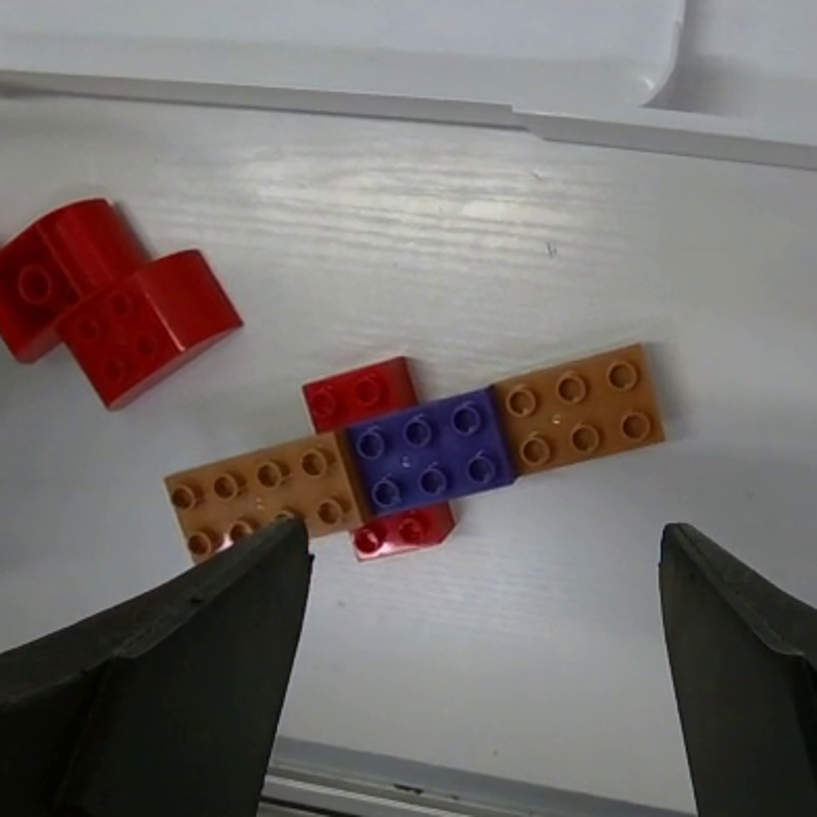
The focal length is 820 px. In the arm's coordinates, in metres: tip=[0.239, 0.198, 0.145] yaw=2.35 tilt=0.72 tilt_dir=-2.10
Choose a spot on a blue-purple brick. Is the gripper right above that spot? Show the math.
Blue-purple brick: at (440, 451)
Going straight down, the gripper lands at: (574, 435)
Gap right in the picture ~ -0.040 m
Gap up in the picture ~ -0.005 m
Picture right, in the arm's axes = (cos(yaw), sin(yaw)) = (cos(2.35), sin(2.35)) = (-0.703, 0.711)
Picture up, in the arm's axes = (-sin(yaw), cos(yaw)) = (-0.711, -0.703)
Move = gap right * picture right + gap up * picture up = -0.040 * (-0.703, 0.711) + (-0.005) * (-0.711, -0.703) = (0.032, -0.025) m
New position = tip + move = (0.239, 0.198) + (0.032, -0.025) = (0.271, 0.173) m
Length of the move = sqrt(0.032**2 + (-0.025)**2) = 0.041 m
Lined up (within 0.02 m)? 0.041 >= 0.02, so no
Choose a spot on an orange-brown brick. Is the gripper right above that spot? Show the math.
Orange-brown brick: at (588, 409)
Going straight down, the gripper lands at: (574, 435)
Gap right in the picture ~ 0.005 m
Gap up in the picture ~ 0.008 m
Picture right, in the arm's axes = (cos(yaw), sin(yaw)) = (cos(2.35), sin(2.35)) = (-0.703, 0.711)
Picture up, in the arm's axes = (-sin(yaw), cos(yaw)) = (-0.711, -0.703)
Move = gap right * picture right + gap up * picture up = 0.005 * (-0.703, 0.711) + 0.008 * (-0.711, -0.703) = (-0.009, -0.002) m
New position = tip + move = (0.239, 0.198) + (-0.009, -0.002) = (0.230, 0.196) m
Length of the move = sqrt((-0.009)**2 + (-0.002)**2) = 0.009 m
Lined up (within 0.02 m)? 0.009 < 0.02, so yes
